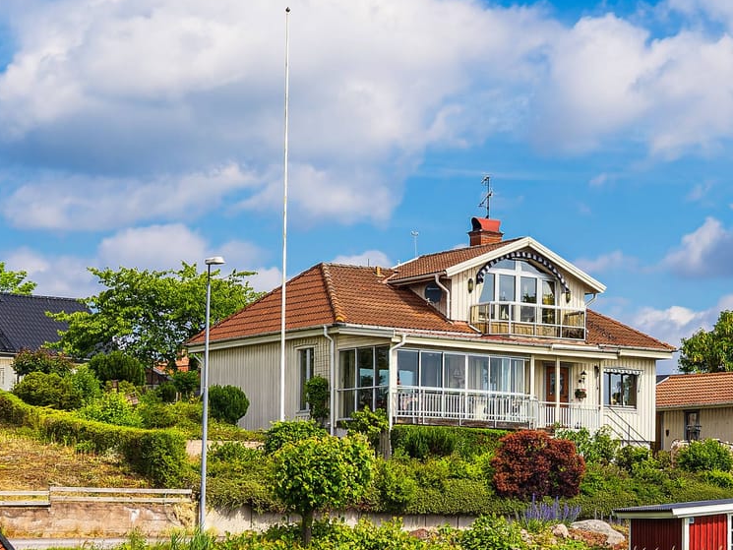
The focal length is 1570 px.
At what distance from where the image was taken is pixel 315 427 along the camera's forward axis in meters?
44.2

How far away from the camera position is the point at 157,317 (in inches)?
2694

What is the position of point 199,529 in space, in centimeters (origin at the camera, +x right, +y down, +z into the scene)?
(-383, 591, 3702)

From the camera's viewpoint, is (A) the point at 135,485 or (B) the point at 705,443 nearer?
(A) the point at 135,485

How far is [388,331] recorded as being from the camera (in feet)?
168

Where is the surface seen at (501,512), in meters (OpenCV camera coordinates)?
(3.69, 6.50, 42.89)

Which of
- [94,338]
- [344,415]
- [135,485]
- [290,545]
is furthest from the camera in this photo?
[94,338]

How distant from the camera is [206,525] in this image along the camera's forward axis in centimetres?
3910

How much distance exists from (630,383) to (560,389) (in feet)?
11.7

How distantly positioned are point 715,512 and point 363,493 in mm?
8355

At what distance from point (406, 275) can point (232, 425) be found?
1030 cm

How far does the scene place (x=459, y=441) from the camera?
48.6 metres

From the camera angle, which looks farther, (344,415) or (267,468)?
(344,415)

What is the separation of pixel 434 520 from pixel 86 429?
10369 mm

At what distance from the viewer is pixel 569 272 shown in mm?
57281

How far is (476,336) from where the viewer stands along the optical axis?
5402 centimetres

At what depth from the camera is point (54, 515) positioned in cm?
3823

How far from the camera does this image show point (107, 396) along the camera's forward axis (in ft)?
176

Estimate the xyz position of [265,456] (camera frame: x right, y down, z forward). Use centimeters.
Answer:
(-264, 480, 4215)

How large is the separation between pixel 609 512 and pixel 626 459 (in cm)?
853

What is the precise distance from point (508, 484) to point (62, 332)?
1248 inches

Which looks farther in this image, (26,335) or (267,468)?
(26,335)

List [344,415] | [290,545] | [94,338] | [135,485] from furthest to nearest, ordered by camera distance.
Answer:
[94,338] > [344,415] > [135,485] > [290,545]
